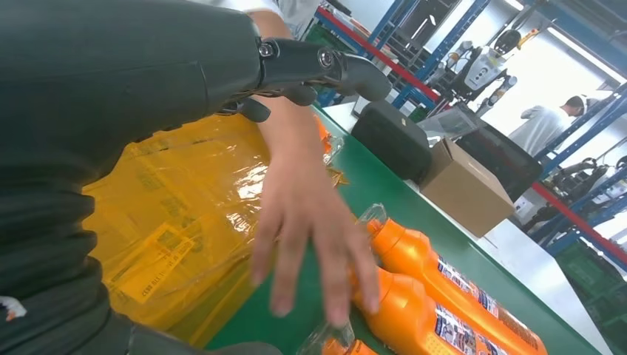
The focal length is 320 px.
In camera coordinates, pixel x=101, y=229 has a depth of 25.7 centimetres.
